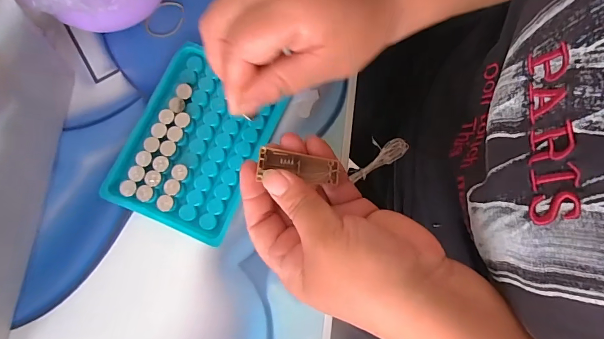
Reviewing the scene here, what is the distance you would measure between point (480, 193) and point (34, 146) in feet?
0.973

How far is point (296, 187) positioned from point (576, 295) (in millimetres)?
137

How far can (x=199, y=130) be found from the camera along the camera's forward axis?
0.916ft

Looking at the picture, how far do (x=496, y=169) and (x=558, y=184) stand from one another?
0.110 ft

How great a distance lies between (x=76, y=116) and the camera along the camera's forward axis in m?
0.281

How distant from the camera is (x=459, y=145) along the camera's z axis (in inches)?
10.24

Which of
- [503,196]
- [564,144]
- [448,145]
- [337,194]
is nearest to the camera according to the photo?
[564,144]

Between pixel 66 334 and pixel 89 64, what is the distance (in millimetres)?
195

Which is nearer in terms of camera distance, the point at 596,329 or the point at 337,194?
the point at 596,329

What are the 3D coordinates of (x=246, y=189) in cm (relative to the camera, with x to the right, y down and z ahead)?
(-3.5, 1.3, 23.7)

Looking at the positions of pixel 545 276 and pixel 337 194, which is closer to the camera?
pixel 545 276

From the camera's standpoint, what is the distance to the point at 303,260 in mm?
209

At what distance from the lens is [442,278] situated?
19.0 cm

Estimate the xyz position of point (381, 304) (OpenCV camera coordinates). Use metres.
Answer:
(0.038, 0.065, 0.182)

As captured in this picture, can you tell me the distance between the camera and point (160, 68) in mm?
294

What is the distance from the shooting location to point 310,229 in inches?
7.87

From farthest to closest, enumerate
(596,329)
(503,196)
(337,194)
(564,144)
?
(337,194) > (503,196) > (564,144) > (596,329)

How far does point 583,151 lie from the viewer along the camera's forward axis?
162 millimetres

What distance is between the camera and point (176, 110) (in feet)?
0.902

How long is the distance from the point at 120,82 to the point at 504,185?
0.272 m

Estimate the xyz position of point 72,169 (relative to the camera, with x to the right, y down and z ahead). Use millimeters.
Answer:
(-166, 0, 273)

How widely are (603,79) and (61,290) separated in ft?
1.084
